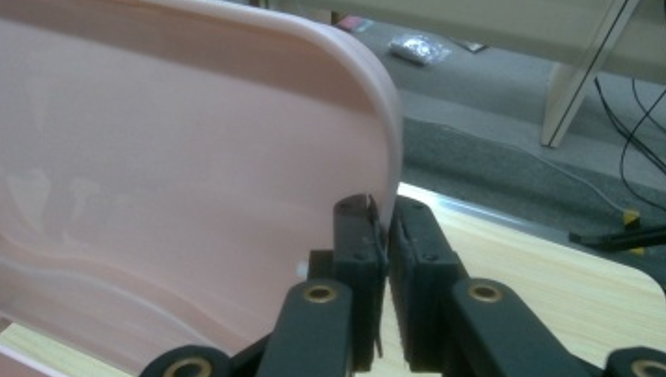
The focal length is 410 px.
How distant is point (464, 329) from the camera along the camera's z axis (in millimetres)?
65

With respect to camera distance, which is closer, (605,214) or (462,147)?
(605,214)

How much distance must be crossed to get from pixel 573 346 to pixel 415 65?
63.73 inches

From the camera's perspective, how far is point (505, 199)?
1260 millimetres

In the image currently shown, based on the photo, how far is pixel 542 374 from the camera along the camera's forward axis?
5.2 cm

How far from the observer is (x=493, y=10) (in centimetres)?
123.8

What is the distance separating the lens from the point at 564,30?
1187mm

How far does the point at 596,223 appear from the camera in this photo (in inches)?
47.20

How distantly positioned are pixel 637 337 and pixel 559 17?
111.4 cm

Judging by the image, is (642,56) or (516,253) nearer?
(516,253)

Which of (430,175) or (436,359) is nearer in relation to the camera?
(436,359)

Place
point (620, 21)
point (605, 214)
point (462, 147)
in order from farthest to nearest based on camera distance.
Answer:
point (462, 147) > point (605, 214) > point (620, 21)

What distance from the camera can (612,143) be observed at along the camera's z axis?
57.20 inches

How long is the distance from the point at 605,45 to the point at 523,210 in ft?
1.71

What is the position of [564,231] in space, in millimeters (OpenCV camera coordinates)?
(689, 127, 1179)

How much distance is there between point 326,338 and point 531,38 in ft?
4.65

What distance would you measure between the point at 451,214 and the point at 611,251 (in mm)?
944

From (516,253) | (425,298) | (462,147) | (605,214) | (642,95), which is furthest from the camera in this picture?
(642,95)

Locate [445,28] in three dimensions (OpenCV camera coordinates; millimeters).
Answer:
(373, -528, 1343)

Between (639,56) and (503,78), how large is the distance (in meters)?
0.64

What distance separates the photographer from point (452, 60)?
6.024ft

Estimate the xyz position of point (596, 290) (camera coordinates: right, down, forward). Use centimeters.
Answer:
(24.5, 9.5, 36.5)

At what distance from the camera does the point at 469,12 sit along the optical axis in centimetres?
127.4
